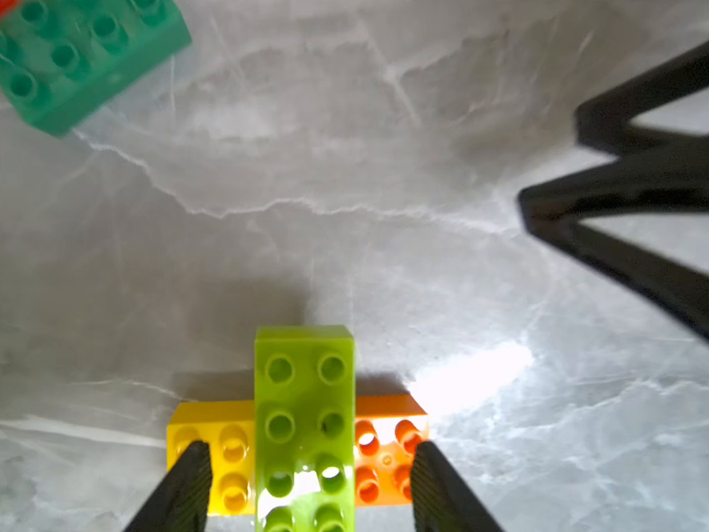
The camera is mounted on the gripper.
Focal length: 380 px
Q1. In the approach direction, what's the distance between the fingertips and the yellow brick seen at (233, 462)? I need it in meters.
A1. About 0.026 m.

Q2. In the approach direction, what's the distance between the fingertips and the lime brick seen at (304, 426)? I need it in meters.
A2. About 0.020 m.

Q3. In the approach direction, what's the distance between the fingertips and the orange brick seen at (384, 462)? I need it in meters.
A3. About 0.031 m.

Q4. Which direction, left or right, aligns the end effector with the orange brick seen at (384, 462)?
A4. Should be right.

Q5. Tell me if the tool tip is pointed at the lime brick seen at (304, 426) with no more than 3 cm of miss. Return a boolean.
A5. True

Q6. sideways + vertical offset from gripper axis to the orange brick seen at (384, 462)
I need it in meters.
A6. It's 0.027 m right and 0.043 m down.

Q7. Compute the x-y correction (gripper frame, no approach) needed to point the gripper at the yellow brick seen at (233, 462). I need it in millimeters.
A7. The gripper should go 27 mm left and 35 mm down.

